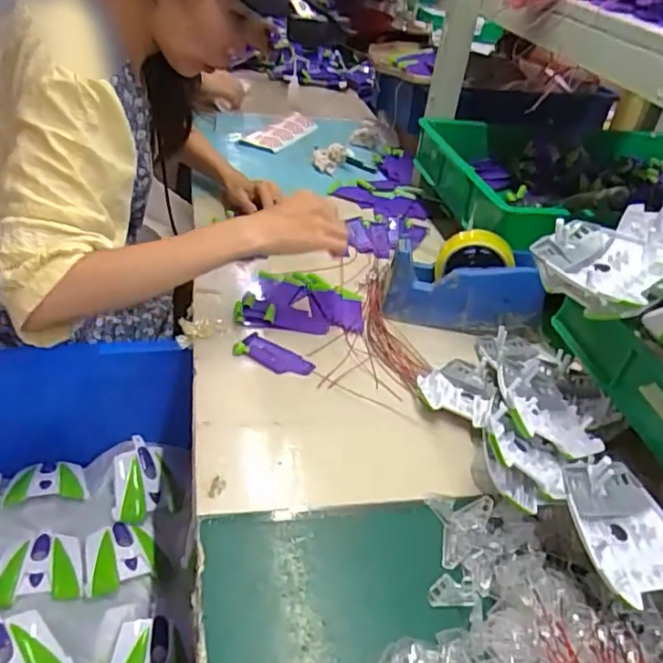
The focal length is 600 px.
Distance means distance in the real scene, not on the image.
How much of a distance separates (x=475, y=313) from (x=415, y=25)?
1887mm

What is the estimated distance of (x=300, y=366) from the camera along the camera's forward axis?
68.0cm

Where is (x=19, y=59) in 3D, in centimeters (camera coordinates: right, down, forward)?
(-33.4, -29.1, 63.9)

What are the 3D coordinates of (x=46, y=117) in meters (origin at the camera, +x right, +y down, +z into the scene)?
(-0.290, -0.218, 0.606)

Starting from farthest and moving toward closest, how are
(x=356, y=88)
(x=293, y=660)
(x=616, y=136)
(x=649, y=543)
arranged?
(x=356, y=88) → (x=616, y=136) → (x=649, y=543) → (x=293, y=660)

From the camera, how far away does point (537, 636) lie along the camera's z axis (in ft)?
1.348

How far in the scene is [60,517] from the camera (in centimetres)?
75.3

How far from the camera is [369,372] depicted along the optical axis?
2.253 ft

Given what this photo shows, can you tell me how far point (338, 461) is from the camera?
574mm

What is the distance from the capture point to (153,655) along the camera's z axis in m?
0.616

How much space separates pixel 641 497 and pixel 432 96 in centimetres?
74.4

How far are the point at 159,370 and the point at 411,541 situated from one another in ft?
1.315

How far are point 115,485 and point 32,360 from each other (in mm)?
189

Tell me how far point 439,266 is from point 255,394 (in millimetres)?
291

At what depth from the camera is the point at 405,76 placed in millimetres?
1105

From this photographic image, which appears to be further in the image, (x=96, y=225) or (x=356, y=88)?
(x=356, y=88)

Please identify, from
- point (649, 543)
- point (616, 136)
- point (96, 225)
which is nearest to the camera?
point (649, 543)

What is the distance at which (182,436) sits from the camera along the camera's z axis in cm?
80.4

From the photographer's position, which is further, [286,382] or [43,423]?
[43,423]

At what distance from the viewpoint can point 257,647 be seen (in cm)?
42.7

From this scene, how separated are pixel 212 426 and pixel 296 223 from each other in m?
0.249

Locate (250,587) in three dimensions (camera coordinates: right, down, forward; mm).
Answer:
(-63, 200, 466)
